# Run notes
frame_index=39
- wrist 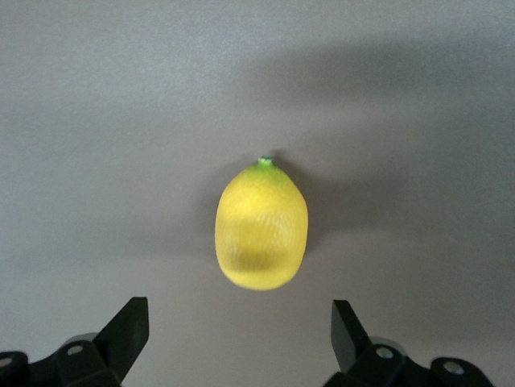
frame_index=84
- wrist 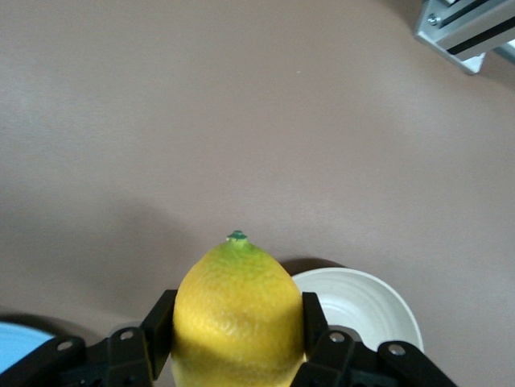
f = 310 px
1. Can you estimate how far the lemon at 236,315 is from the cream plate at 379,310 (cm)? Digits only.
20.2
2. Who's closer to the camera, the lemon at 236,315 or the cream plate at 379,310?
lemon
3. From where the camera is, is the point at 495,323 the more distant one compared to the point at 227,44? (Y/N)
Y
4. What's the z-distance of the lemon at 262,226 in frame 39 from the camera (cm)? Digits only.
18.6
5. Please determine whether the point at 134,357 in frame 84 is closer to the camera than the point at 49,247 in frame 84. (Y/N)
Y
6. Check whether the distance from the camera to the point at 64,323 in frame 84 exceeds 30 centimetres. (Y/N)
N
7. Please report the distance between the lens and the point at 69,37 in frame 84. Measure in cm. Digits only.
21.9
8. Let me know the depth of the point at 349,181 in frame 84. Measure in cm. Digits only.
28.2
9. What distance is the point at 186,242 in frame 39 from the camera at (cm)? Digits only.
26.1
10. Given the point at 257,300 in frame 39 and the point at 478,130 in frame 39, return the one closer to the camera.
point at 478,130 in frame 39
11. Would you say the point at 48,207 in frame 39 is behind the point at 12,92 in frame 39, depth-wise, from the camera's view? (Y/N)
Y
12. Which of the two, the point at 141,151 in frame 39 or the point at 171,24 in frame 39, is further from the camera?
point at 141,151 in frame 39
